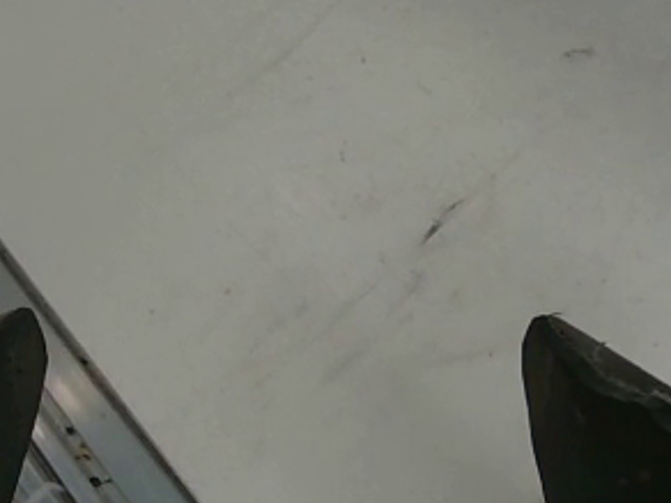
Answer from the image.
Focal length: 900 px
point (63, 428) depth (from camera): 41.9 cm
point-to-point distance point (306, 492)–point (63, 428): 12.3 cm
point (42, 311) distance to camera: 44.9 cm
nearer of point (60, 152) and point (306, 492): point (306, 492)
